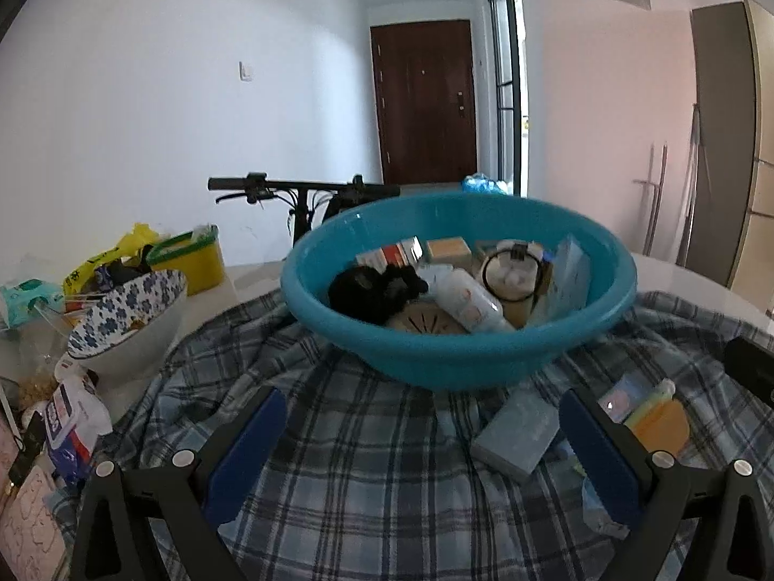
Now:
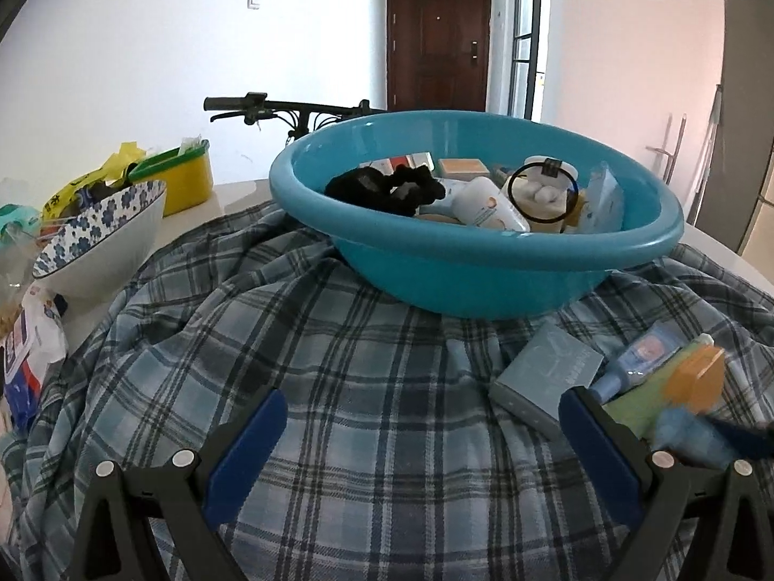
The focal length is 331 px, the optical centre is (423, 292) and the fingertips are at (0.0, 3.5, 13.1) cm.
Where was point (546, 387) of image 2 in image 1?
[514, 444]
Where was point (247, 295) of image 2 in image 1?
[271, 382]
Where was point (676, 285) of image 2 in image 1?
[641, 338]
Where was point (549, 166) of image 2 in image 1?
[516, 251]
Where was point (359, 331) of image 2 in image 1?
[365, 407]
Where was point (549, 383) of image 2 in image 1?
[517, 441]
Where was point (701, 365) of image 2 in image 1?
[661, 412]
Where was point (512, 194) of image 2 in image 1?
[486, 280]
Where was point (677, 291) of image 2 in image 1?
[640, 344]
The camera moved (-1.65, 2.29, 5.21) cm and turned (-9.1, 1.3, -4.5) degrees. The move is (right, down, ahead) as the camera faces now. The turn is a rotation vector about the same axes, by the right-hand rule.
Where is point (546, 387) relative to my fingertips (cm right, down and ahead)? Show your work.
In image 1: (514, 444)
Lens distortion: noticeable, but triangulation still works here
With the camera's turn undone = (514, 444) rotated by (9.1, -1.3, 4.5) degrees = (492, 389)
Parallax in x = 492 − 546 = -54 px
Pixels from centre = 492 − 423 = 69 px
Depth = (focal length × move right − pixels from centre × move ahead) ÷ parallax = (331 × (-1.65) − 69 × 5.21) ÷ (-54) = (-546.15 − 359.49) ÷ (-54) = -905.64 ÷ (-54) = 16.8 cm
Right of the camera ≈ 6.8 cm
Down from the camera ≈ 5.2 cm
Offset = (right, down, depth) − fingertips = (6.8, 5.2, 16.8) − (0.0, 3.5, 13.1) = (6.8, 1.7, 3.7) cm
Would closing now pinch that exact spot? no
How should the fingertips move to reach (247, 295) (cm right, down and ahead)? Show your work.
In image 1: (271, 382)
Lens distortion: too large to triangulate
Depth by eye ≈ 20.3 cm
Right of the camera ≈ -12.0 cm
Down from the camera ≈ 0.2 cm
Offset = (right, down, depth) − fingertips = (-12.0, 0.2, 20.3) − (0.0, 3.5, 13.1) = (-12.0, -3.3, 7.2) cm
Would closing now pinch that exact spot? no
